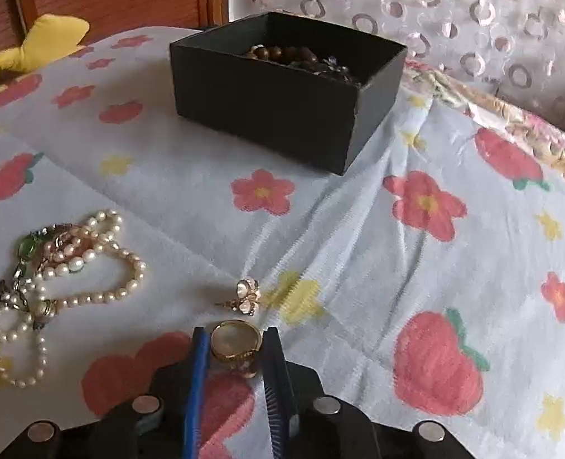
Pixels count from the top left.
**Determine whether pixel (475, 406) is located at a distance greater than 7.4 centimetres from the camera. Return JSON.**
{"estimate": true}

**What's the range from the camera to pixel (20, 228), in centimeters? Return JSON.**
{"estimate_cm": 15.2}

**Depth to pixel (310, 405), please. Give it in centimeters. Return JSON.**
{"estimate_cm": 7.7}

